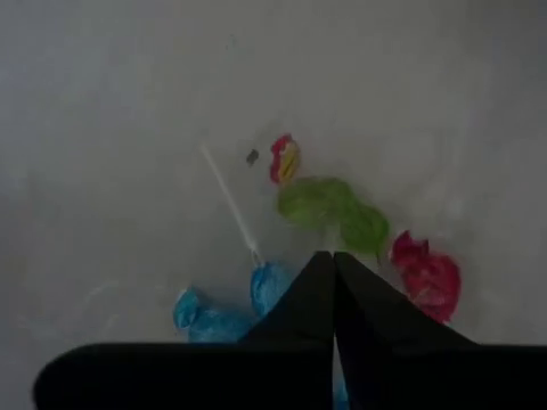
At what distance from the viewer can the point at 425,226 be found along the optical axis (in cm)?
14.9

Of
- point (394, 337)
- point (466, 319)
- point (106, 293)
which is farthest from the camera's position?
point (106, 293)

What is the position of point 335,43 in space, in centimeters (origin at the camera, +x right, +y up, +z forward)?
(2.7, 7.0, 15.8)

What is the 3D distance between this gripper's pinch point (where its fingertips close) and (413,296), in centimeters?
5.2

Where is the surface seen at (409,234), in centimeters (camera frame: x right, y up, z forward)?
(5.7, -1.2, 14.9)

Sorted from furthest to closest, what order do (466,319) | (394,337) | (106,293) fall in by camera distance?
(106,293)
(466,319)
(394,337)

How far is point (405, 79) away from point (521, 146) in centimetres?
5.6

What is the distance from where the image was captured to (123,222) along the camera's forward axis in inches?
6.64

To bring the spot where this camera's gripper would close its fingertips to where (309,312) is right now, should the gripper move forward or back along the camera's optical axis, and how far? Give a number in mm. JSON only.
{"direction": "back", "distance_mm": 40}

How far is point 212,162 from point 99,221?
0.06 metres

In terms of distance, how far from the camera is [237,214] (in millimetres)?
161

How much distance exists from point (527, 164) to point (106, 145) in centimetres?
18.1

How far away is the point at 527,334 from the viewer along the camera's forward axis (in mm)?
141

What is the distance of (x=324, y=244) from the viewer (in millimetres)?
154

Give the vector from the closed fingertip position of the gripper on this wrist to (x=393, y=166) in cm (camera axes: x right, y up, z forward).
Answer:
(3.2, 3.6, 4.4)

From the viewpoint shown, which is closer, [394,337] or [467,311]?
[394,337]

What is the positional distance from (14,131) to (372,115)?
0.16 metres

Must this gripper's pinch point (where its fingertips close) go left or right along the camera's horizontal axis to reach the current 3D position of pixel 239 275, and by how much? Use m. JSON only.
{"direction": "left", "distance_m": 0.033}

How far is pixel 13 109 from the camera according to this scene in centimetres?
17.9

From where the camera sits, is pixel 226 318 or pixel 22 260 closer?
pixel 226 318

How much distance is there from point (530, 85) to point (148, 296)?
186mm

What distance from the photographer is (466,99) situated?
148 millimetres

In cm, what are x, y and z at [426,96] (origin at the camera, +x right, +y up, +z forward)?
(6.5, 4.6, 15.1)

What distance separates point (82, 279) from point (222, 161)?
8.2 cm

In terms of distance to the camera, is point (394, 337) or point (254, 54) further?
point (254, 54)

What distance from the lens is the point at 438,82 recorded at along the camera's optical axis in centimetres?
15.0

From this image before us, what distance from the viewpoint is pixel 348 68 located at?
0.513ft
